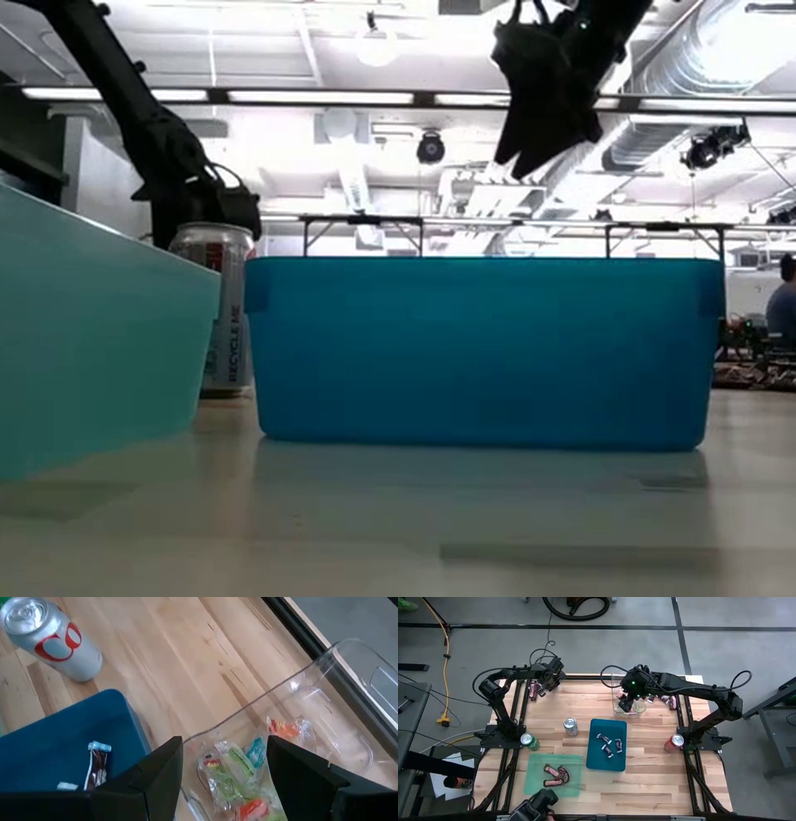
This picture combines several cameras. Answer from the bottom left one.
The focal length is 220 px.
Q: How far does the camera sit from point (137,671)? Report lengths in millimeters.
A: Around 357 millimeters.
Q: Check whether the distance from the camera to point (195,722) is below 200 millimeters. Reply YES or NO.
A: NO
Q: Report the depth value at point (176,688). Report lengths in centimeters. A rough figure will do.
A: It's 35 centimeters away.
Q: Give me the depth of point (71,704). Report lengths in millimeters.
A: That's 348 millimeters.
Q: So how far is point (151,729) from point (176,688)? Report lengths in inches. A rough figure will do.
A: They're about 3 inches apart.
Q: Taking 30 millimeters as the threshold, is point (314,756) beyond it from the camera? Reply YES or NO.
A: YES
